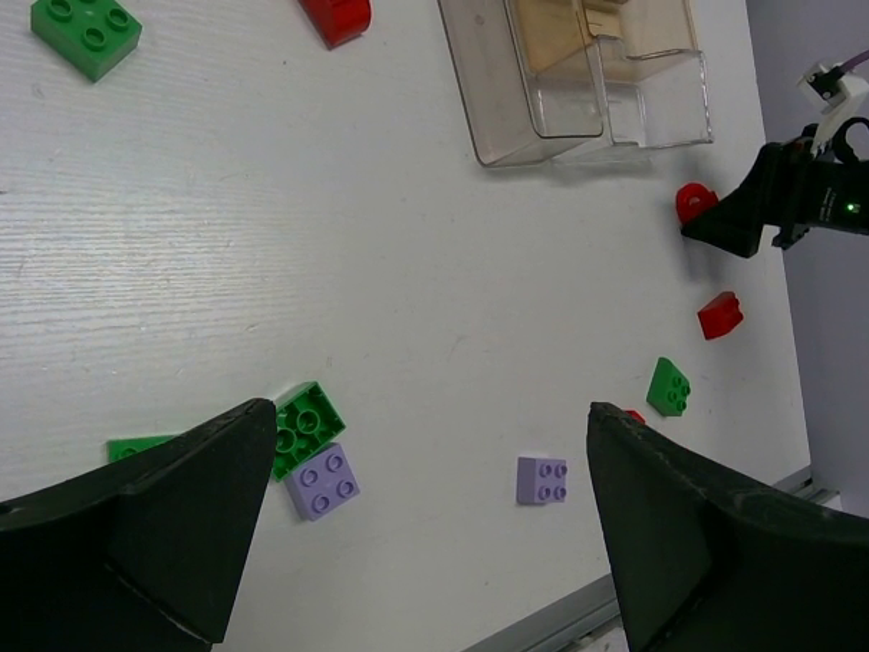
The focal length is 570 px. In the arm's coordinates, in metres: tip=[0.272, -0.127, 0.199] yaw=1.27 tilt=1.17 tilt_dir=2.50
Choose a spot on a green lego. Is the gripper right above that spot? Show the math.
Green lego: at (306, 425)
Where the gripper would land: (219, 428)
Error right in the picture ≈ 0.042 m
Error up in the picture ≈ 0.002 m
Picture right, in the arm's axes = (cos(yaw), sin(yaw)) = (cos(1.27), sin(1.27)) = (0.296, 0.955)
Picture up, in the arm's axes = (-sin(yaw), cos(yaw)) = (-0.955, 0.296)
Move = error right × picture right + error up × picture up = 0.042 × (0.296, 0.955) + 0.002 × (-0.955, 0.296) = (0.011, 0.041) m
Target = tip + move = (0.272, -0.127) + (0.011, 0.041) = (0.283, -0.086) m
Distance to move = √(0.011² + 0.041²) = 0.042 m
Lined up (within 0.02 m)? 0.042 ≥ 0.02, so no
